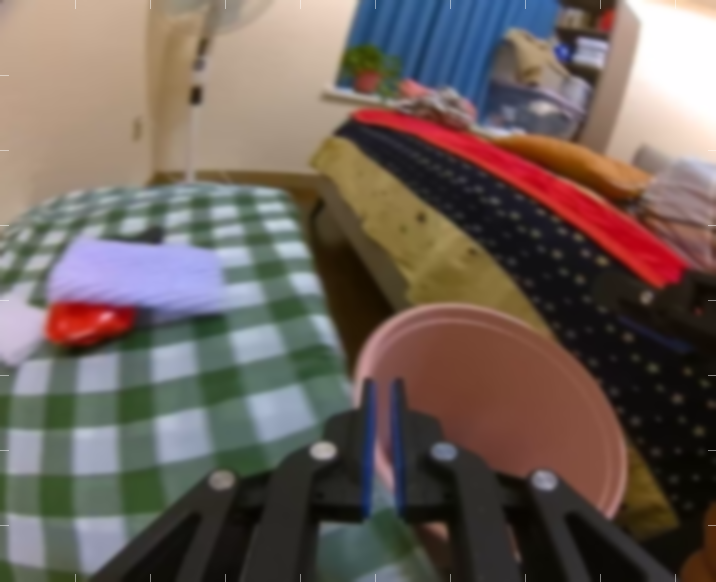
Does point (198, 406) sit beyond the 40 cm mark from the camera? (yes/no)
no

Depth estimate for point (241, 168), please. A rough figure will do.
It's roughly 135 cm from the lens.

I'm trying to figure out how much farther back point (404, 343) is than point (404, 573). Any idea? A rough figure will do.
I'd say 19 cm.

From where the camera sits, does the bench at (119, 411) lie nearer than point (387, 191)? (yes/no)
yes

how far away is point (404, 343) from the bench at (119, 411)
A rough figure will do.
They're about 24 cm apart.

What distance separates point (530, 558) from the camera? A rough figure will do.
Approximately 4 cm.

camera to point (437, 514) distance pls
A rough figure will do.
6 cm, roughly.

